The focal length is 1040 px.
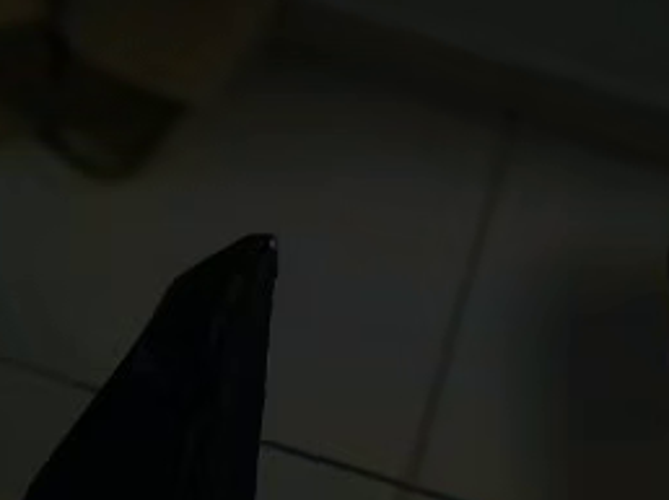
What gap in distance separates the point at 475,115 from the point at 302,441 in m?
0.276

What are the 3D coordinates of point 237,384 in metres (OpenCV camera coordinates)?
(-0.008, 0.012, 0.093)

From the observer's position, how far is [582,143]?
787mm

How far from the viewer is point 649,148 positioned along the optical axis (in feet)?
2.593

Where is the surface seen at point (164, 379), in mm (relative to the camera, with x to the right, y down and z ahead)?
(-13, 10, 85)

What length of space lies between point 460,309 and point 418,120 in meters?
0.150

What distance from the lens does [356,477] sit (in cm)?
70.3

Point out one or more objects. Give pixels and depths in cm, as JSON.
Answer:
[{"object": "tiled floor", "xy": [431, 306], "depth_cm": 74.4}]

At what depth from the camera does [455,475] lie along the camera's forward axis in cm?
70.4

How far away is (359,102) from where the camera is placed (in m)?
0.789

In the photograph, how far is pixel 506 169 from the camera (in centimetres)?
78.0

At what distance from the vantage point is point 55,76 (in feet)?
2.418

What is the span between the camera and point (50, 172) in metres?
0.767
